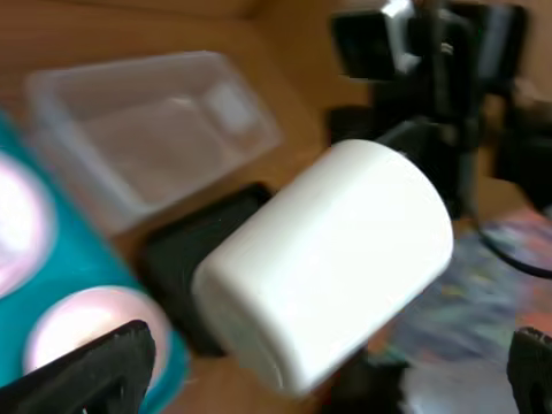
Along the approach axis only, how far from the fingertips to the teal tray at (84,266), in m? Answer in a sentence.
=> The axial distance from the jaws to the teal tray at (84,266) is 0.278 metres.
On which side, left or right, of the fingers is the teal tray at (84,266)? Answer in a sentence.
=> The side of the gripper that the teal tray at (84,266) is on is the left.
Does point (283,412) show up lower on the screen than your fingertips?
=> Yes.
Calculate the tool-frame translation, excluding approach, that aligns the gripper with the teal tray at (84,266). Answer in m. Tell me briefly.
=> You'd move 0.282 metres to the left and 0.173 metres down.
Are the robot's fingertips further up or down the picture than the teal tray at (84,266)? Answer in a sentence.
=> In the picture, the robot's fingertips appear further down.
